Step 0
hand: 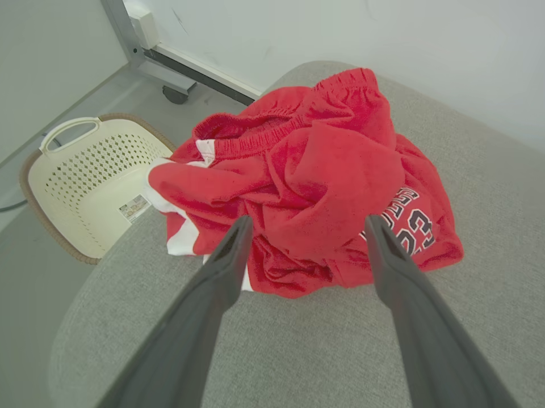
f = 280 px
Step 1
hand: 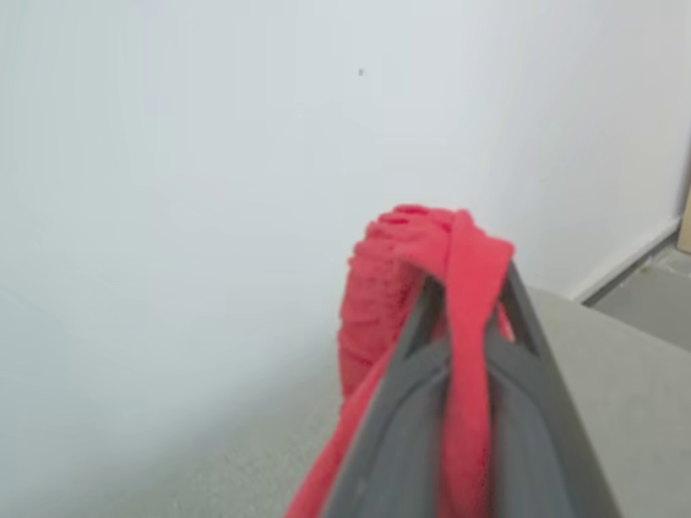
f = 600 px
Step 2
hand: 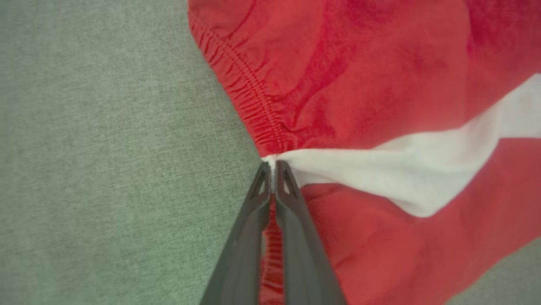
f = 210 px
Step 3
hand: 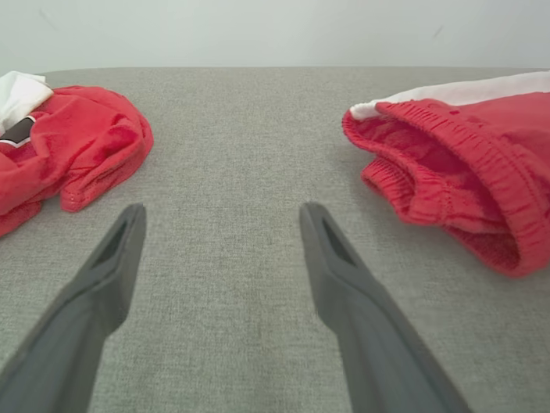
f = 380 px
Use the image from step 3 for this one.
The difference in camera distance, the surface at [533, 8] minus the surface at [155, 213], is 34.2 centimetres.
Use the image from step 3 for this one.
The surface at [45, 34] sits 53.7 centimetres from the camera.
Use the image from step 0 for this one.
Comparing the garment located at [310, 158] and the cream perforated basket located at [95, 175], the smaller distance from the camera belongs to the garment.
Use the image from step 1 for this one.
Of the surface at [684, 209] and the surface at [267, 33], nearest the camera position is the surface at [267, 33].
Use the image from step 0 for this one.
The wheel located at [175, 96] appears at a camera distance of 80.8 centimetres.
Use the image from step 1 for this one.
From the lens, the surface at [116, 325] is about 50.9 centimetres away.
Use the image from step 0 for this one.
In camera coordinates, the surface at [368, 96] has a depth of 19.1 centimetres.
